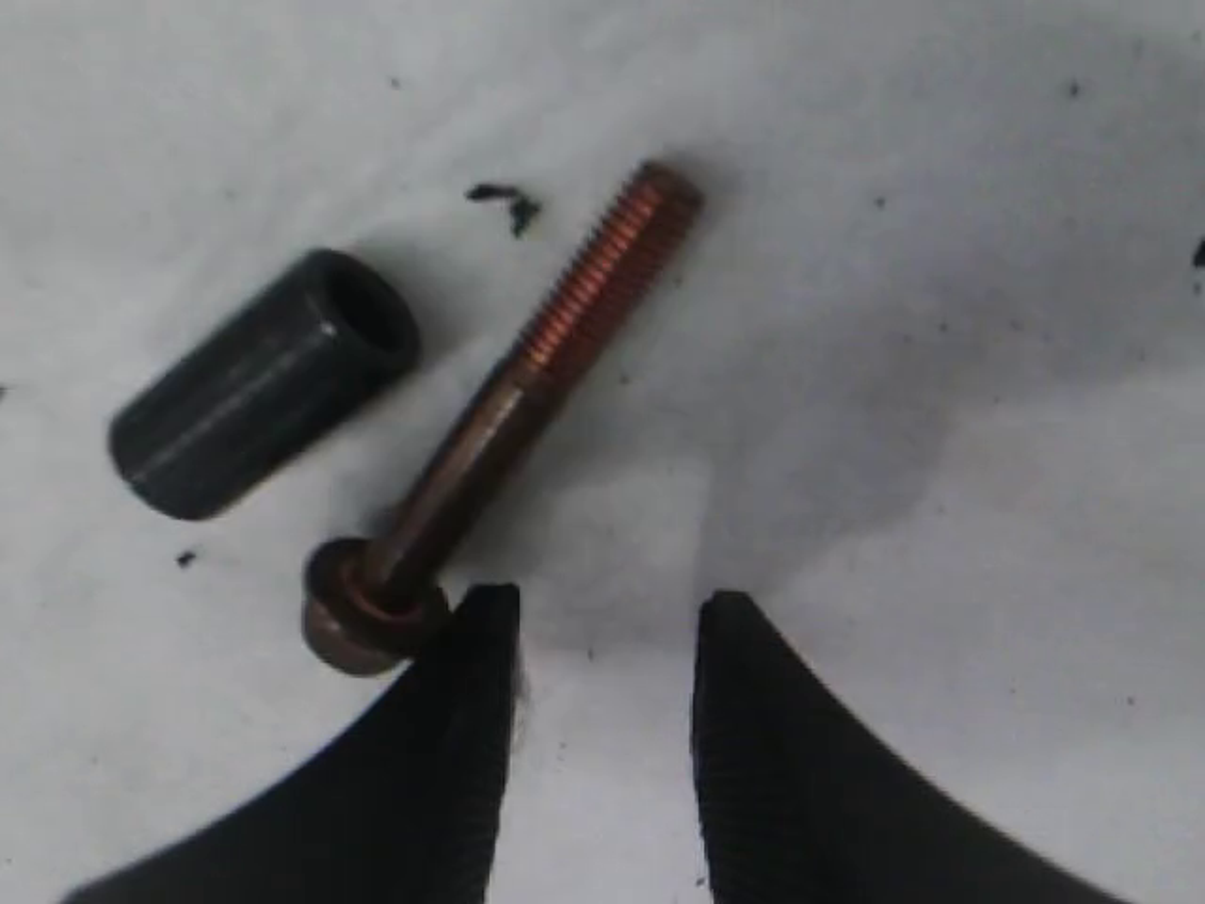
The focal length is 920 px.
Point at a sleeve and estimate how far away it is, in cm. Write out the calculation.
Position in the image: (264, 383)
Endpoints: (140, 497), (390, 285)
Size in the image = √((390 − 140)² + (497 − 285)²) = 328 px
True size ≈ 3.8 cm
Distance from the camera = focal length × true size ÷ size in the image = 920 × 3.8 ÷ 328 = 10.7 cm
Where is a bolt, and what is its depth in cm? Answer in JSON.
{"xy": [509, 403], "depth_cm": 11.0}
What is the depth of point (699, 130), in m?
0.103
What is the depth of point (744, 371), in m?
0.115
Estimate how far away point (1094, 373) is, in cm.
11.3
